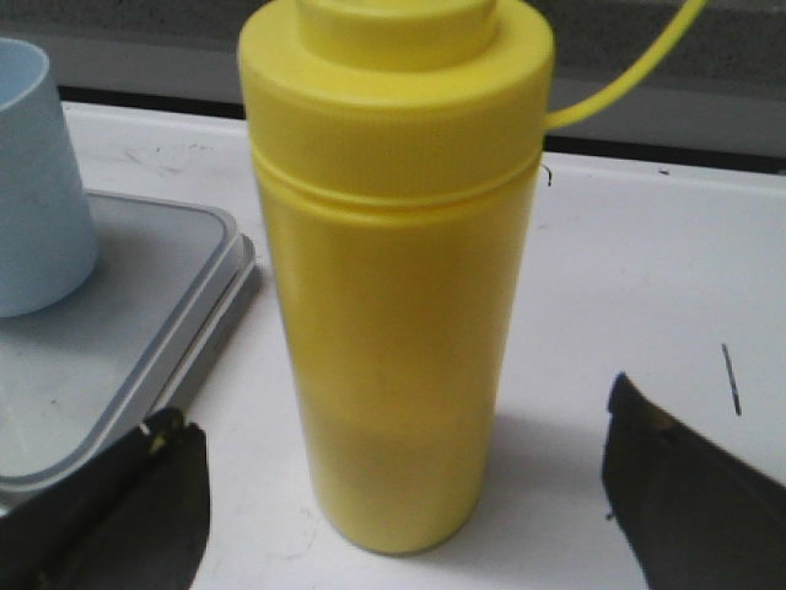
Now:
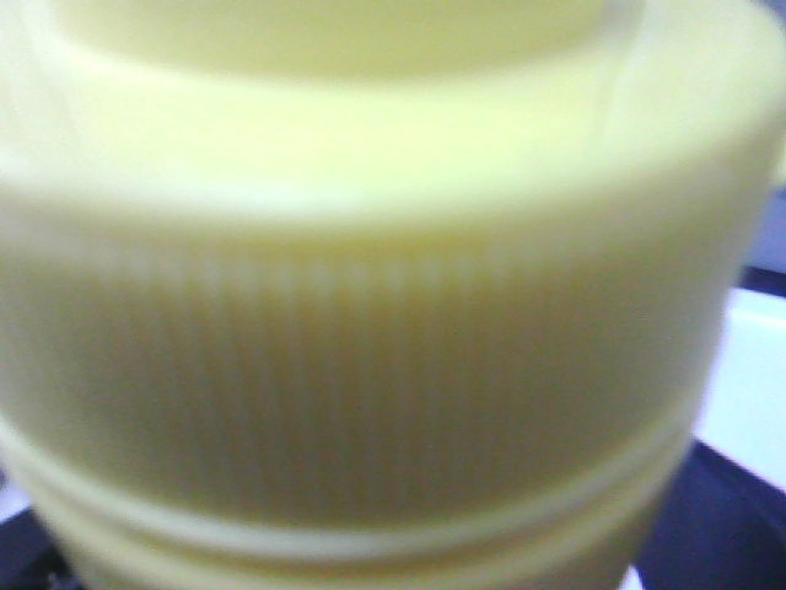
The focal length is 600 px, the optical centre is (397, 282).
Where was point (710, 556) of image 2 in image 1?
on the gripper
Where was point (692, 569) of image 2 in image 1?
on the gripper
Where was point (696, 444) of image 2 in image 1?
on the gripper
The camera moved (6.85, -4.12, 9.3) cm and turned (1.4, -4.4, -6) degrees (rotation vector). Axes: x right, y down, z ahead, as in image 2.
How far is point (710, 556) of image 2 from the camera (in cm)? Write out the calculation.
Same point in image 1: it moves with the camera, so can't triangulate
Depth by eye ≈ 8.0 cm
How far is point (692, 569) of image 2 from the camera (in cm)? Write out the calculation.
Same point in image 1: it moves with the camera, so can't triangulate
Depth by eye ≈ 8.5 cm
